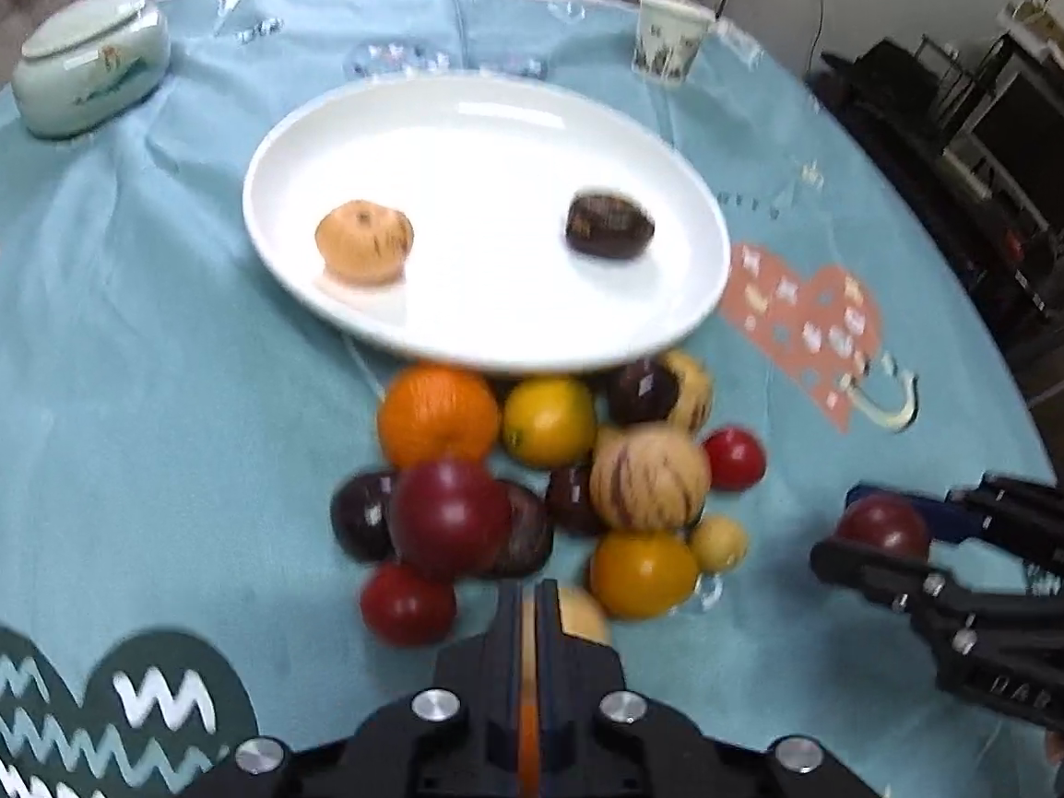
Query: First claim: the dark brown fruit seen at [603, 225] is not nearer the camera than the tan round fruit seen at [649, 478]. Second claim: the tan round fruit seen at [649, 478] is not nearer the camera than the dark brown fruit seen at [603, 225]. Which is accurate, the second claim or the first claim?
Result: the first claim
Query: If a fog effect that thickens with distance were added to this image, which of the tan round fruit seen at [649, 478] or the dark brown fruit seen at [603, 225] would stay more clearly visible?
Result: the tan round fruit
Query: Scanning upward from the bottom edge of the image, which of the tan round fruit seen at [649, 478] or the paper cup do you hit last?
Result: the paper cup
